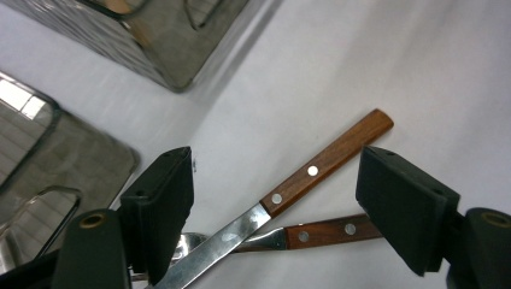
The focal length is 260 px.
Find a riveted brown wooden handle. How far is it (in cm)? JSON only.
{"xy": [375, 123], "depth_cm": 16.3}
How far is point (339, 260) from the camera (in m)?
0.151
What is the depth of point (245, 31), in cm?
20.5
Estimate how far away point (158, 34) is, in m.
0.141
